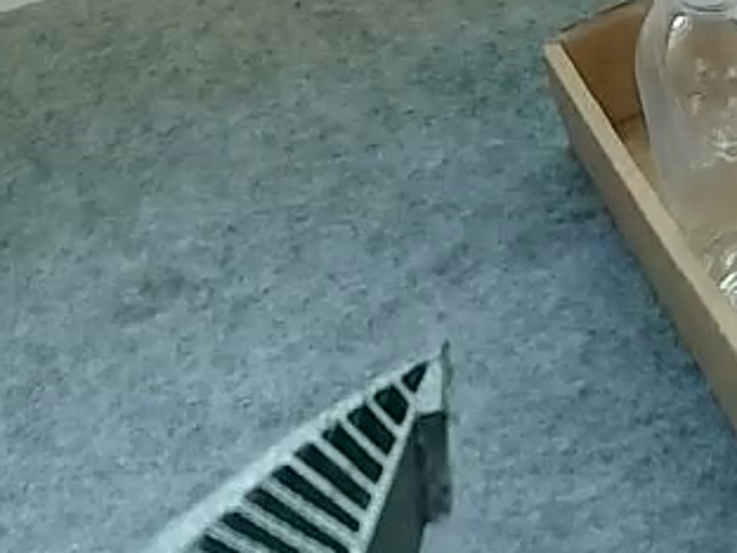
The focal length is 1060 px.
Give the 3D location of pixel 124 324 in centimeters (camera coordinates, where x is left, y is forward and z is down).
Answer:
(7.4, 33.5, 1.4)

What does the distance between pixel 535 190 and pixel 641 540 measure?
11.8 centimetres

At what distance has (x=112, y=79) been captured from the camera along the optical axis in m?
0.42

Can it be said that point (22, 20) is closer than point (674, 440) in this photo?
No

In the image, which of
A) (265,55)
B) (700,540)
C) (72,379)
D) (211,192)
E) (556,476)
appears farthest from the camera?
(265,55)

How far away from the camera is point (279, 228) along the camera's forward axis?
343mm

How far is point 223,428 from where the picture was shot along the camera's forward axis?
29.8cm

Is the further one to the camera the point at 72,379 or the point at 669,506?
the point at 72,379

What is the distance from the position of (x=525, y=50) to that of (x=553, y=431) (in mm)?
154

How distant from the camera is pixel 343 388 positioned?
29.4 cm

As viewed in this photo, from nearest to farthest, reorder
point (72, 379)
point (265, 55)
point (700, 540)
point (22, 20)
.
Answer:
point (700, 540) < point (72, 379) < point (265, 55) < point (22, 20)

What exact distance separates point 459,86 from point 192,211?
0.325 feet

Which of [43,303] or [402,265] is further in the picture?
[43,303]

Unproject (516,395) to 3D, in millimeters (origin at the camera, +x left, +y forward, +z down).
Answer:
(-38, 276, 31)

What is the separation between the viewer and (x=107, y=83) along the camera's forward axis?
1.385 ft

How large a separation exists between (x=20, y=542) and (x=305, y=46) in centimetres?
20.1

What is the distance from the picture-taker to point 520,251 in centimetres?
30.7

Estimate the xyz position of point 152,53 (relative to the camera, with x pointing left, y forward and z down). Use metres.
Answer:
(0.085, 0.427, -0.088)

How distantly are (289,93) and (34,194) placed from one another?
3.77 inches

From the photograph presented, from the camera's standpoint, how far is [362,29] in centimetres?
40.0

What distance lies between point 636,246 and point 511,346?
4.3 centimetres

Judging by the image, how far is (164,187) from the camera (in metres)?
0.37

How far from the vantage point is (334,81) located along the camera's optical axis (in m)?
0.38
